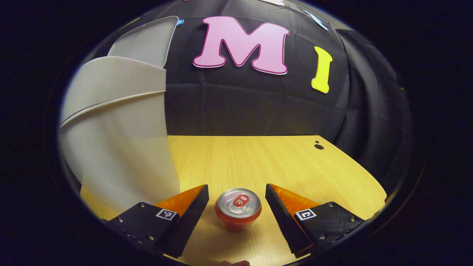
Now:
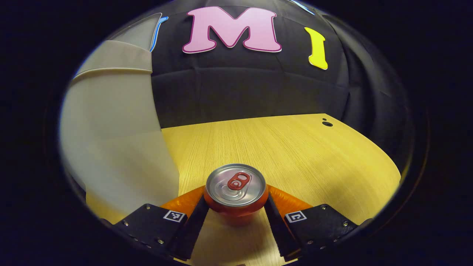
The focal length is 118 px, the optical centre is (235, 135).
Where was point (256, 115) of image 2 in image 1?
[253, 133]
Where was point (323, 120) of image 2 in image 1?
[316, 143]
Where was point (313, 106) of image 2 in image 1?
[308, 128]
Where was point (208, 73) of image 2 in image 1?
[214, 90]
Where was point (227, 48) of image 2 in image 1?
[235, 67]
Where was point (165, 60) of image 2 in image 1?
[175, 70]
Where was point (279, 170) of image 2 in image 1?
hidden
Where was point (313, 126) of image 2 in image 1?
[305, 149]
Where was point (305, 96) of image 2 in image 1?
[301, 118]
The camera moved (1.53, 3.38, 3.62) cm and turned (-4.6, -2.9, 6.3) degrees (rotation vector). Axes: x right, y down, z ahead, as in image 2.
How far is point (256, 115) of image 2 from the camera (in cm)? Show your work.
Same point in image 1: (253, 133)
Lens distortion: small
Corrected for the turn = (253, 133) rotated by (4.6, 2.9, -6.3) degrees = (258, 121)
Parallax in y = 121 - 115 = 6 px, too small to triangulate
Estimated depth ≈ 50.2 cm
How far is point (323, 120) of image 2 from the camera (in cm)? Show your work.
Same point in image 1: (316, 143)
Lens distortion: too large to triangulate
Estimated depth ≈ 47.5 cm
